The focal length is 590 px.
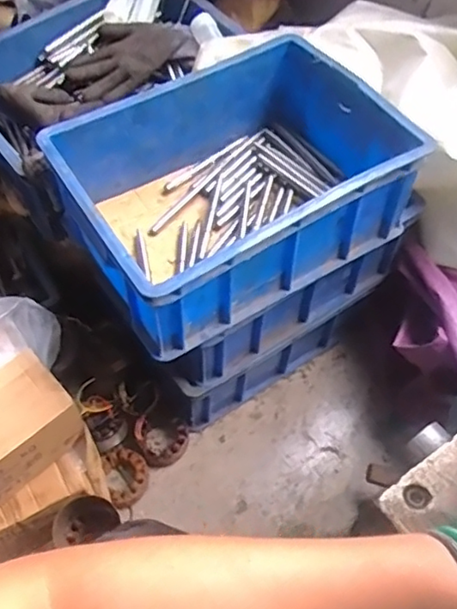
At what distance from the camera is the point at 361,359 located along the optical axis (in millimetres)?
1050

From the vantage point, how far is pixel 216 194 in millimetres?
868

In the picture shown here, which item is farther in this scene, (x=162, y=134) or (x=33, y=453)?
(x=162, y=134)

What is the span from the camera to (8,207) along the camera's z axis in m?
0.959

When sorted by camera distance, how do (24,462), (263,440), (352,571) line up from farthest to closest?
1. (263,440)
2. (24,462)
3. (352,571)

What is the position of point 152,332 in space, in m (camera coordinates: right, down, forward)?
(-0.090, 0.036, 0.692)

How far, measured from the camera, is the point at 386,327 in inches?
41.06

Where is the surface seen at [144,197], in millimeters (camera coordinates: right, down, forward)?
(-122, -148, 867)

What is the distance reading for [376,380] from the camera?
3.418ft

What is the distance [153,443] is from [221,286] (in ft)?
1.314

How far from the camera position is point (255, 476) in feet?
3.112

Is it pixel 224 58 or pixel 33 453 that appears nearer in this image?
pixel 33 453

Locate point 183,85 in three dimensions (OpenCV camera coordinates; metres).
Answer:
(-0.062, -0.287, 0.828)

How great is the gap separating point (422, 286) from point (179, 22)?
548 millimetres

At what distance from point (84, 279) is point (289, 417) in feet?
1.318

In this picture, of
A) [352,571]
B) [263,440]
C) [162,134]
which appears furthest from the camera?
[263,440]

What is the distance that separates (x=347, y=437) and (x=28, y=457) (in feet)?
1.714

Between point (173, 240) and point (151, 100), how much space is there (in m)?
0.180

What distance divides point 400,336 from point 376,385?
152mm

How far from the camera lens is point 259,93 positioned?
0.899 meters

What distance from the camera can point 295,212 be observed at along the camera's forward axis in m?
0.671

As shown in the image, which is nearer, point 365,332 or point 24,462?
point 24,462

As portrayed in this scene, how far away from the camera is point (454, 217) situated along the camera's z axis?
0.880 meters
